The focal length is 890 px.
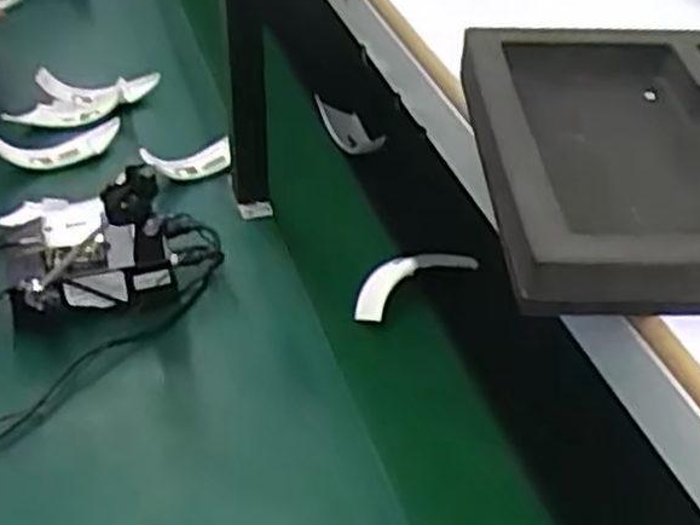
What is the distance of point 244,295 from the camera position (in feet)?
3.59

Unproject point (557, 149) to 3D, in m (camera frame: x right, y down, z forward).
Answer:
(0.114, -0.062, 0.491)

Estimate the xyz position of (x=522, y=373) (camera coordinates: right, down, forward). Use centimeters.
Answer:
(18.8, 12.0, 97.6)

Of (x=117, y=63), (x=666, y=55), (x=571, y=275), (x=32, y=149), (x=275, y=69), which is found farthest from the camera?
(x=117, y=63)

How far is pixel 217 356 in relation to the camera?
1.03 m

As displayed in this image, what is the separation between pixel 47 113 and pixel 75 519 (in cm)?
71.6

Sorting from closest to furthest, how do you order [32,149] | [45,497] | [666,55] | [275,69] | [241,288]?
[666,55], [45,497], [241,288], [32,149], [275,69]

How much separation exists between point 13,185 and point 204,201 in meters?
0.26

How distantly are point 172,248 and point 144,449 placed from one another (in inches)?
9.88

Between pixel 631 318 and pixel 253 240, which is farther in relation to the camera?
pixel 253 240

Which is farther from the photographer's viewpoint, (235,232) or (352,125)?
(352,125)

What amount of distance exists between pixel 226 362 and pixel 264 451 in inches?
5.26

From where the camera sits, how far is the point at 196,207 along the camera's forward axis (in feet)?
3.93

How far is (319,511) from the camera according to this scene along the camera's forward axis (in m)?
0.89

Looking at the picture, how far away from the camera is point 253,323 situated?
107.1 centimetres

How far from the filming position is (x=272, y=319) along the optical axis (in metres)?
1.07

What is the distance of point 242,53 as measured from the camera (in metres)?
1.11

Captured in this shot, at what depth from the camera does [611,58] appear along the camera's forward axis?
0.53 metres

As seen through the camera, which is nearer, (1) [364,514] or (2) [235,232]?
(1) [364,514]

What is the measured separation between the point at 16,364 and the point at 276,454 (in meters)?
0.30

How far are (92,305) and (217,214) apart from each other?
24.3cm

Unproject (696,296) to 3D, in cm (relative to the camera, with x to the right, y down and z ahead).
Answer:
(14.7, 1.5, 38.1)

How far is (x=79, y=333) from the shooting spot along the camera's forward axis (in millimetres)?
975
